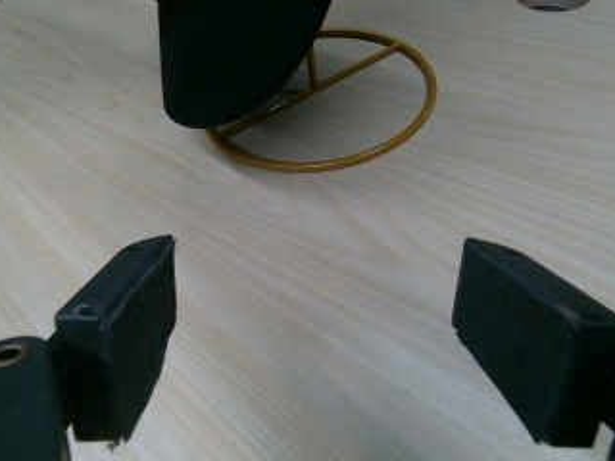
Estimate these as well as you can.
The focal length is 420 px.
Find out if the spot at (2, 204) is farther than 10cm from the camera
yes
Tell me the distance between the spot at (216, 189) and the spot at (552, 212).
Best guess: 17.5cm.
What distance separates the spot at (552, 212) from the camera?
21.2cm, roughly.
Where along the depth axis is the spot at (216, 189), counting from the camera?
Estimated at 24.2cm.
